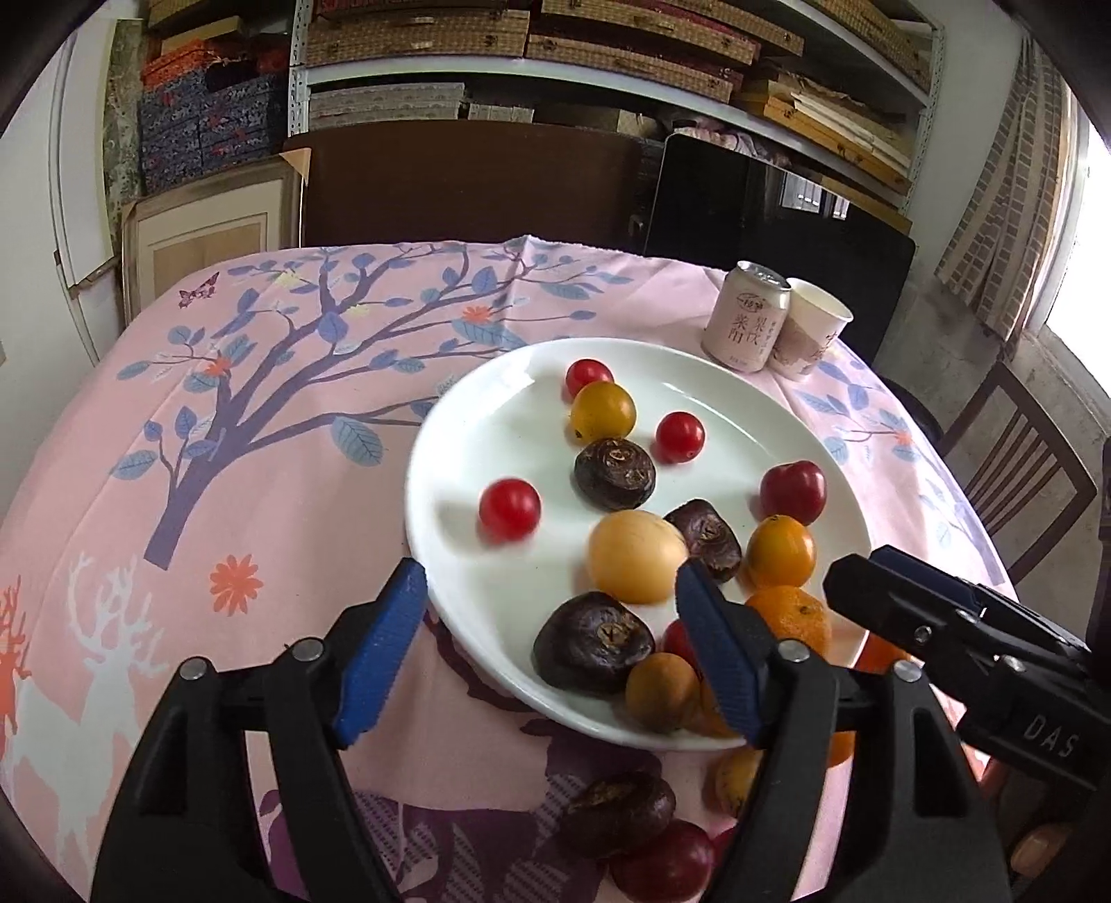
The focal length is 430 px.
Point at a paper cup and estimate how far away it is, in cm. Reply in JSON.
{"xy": [816, 321], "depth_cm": 31.3}
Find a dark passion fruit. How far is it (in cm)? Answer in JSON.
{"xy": [591, 641], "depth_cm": 14.4}
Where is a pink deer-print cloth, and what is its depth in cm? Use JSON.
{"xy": [210, 503], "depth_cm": 18.5}
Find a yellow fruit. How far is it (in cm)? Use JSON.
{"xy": [634, 553], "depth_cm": 16.4}
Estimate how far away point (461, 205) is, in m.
0.90
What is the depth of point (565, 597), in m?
0.18
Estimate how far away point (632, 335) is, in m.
0.36
